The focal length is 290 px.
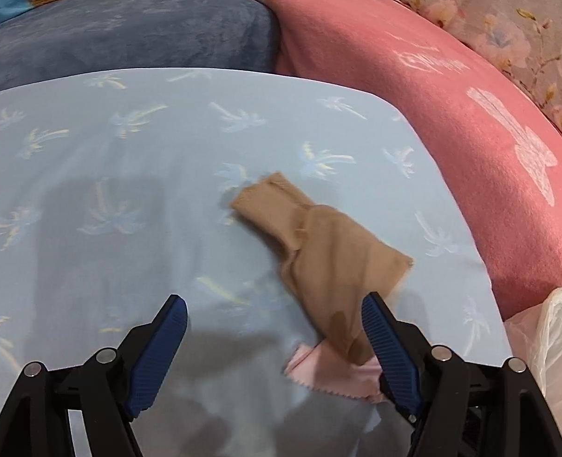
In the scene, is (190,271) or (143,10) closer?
(190,271)

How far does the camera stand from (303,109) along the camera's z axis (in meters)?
0.264

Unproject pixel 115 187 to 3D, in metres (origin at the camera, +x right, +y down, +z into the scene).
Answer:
(-0.113, -0.028, 0.171)

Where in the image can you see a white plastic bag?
(557, 335)

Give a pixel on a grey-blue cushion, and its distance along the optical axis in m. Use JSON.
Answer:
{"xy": [129, 34], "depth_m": 0.335}

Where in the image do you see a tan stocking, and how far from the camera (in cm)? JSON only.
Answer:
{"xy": [329, 261], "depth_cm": 15.8}

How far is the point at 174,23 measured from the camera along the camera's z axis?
1.239 feet

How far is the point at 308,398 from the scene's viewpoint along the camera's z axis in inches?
5.36

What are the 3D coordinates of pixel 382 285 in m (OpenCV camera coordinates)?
(0.056, 0.032, 0.148)

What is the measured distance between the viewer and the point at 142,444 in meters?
0.102

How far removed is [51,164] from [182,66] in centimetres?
36.7

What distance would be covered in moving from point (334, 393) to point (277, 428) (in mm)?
38

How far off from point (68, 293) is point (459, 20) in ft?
3.843

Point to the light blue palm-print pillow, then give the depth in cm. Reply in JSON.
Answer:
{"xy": [83, 195], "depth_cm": 16.0}

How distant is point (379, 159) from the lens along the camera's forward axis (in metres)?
0.254

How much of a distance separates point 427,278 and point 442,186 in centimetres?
12.1

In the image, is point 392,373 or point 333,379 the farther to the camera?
point 333,379

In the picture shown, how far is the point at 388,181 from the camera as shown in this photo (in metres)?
0.241

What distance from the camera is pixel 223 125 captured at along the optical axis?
0.223m

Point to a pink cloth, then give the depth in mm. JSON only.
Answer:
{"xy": [329, 373], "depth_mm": 145}

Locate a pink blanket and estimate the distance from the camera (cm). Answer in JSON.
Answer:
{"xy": [478, 149], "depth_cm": 29.1}

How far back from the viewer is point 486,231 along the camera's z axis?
31.6 centimetres

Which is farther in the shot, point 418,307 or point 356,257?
point 418,307
